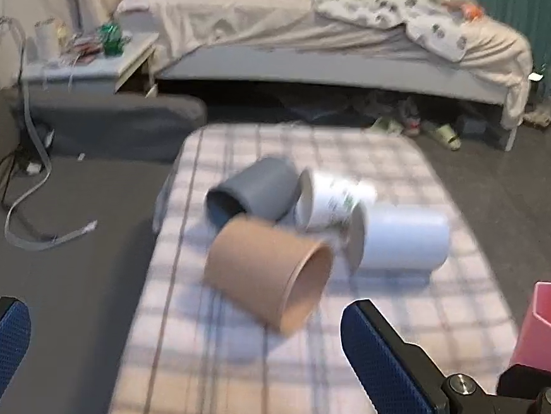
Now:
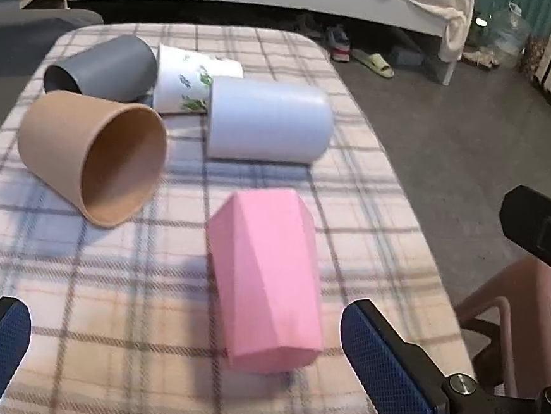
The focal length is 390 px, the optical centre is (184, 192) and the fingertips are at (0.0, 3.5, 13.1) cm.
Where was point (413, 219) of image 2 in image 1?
[503, 312]
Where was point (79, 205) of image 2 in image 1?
[274, 321]
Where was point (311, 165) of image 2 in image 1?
[430, 273]
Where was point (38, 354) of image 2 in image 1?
out of view
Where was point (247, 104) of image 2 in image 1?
[392, 232]
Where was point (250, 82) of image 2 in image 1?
[385, 204]
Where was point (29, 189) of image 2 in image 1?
[207, 299]
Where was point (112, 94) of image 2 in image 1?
[270, 212]
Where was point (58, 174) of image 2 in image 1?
[256, 296]
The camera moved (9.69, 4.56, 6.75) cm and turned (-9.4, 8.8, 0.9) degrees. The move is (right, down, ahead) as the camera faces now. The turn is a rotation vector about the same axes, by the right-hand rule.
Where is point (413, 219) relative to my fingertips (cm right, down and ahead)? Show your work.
Match in image 1: (503, 312)
Lens distortion: too large to triangulate
Depth by eye: about 29.5 cm
Right of the camera: about 19.8 cm
Down from the camera: about 2.3 cm
From the fingertips = (right, down, depth) - fingertips = (19.8, 2.3, 29.5) - (0.0, 3.5, 13.1) = (19.8, -1.2, 16.4) cm
Would closing now pinch that exact spot? no
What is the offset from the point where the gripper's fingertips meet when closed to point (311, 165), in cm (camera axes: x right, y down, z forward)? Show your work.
Match in image 1: (430, 273)
Lens distortion: too large to triangulate
Depth by eye: about 34.2 cm
Right of the camera: about 11.5 cm
Down from the camera: about -2.5 cm
From the fingertips = (right, down, depth) - fingertips = (11.5, -2.5, 34.2) - (0.0, 3.5, 13.1) = (11.5, -6.0, 21.1) cm
Would closing now pinch that exact spot? no
